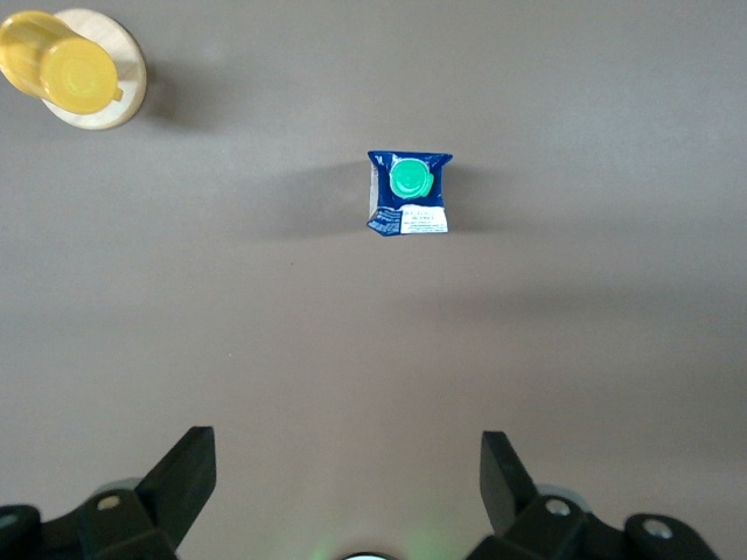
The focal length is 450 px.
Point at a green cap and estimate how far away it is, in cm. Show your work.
Pixel: (410, 179)
Endpoints: (390, 178), (433, 178)
Size in the image = 433 − 390 = 43 px
Physical size ≈ 3.5 cm
Depth = focal length × physical size ÷ size in the image = 450 × 3.5 ÷ 43 = 36.6 cm
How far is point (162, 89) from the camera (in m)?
0.539
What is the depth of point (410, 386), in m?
0.626
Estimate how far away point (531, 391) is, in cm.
62.7
